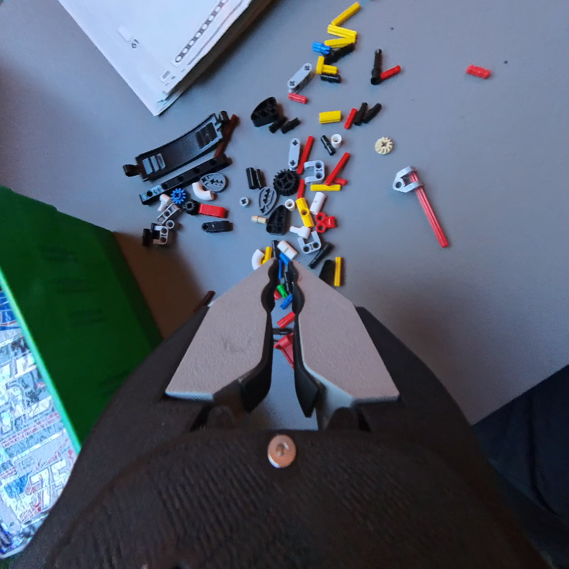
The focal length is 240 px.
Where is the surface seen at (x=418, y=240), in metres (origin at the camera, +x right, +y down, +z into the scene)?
(0.103, -0.034, 0.184)

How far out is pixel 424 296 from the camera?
0.183 m

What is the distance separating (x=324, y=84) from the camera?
19.5 centimetres

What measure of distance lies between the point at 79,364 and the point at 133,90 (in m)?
0.243

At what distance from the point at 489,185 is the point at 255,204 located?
179mm

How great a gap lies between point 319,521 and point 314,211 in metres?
0.179

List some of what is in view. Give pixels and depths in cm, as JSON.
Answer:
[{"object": "grey table", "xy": [461, 308], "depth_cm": 17.9}]

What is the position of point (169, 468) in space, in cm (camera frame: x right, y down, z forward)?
(-2.3, 3.6, 4.7)

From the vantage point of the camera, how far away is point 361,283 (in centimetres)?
19.1

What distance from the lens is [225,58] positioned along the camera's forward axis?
0.685 ft

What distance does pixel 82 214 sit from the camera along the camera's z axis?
0.760 feet

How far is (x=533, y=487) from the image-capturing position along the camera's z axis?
26.6 cm

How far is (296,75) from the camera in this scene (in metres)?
0.191

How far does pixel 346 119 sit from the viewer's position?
0.624 feet

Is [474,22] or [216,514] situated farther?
[474,22]

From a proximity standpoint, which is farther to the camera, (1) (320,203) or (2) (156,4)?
(2) (156,4)
